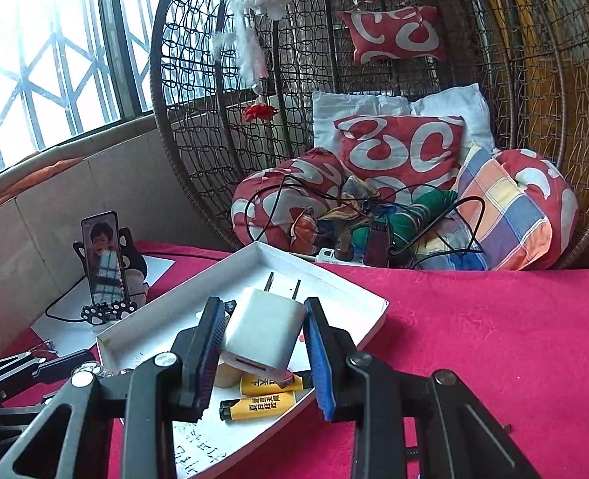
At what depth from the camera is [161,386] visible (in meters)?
0.063

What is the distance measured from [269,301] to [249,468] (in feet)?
0.709

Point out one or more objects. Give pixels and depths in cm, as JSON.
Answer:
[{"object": "white USB charger plug", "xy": [265, 329], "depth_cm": 10.4}]

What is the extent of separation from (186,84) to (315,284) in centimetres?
52.8

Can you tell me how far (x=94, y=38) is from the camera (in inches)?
22.41

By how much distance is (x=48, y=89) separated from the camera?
49.5 cm

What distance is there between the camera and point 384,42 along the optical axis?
26.85 inches

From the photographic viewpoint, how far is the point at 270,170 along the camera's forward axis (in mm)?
610

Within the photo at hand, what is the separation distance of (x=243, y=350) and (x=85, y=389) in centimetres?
6.0

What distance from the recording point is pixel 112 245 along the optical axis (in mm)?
389

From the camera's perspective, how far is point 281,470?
0.201 m

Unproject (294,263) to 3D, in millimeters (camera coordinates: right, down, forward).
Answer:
(1, 35, 424)

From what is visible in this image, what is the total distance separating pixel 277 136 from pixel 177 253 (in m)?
0.468

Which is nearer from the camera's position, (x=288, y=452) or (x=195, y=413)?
(x=195, y=413)

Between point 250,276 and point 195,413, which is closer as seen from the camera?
point 195,413

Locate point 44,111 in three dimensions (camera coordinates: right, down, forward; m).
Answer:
(-0.681, -0.354, 0.504)

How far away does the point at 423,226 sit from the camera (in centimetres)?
56.4

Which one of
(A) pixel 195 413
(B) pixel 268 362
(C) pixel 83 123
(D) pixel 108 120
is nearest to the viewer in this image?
(A) pixel 195 413
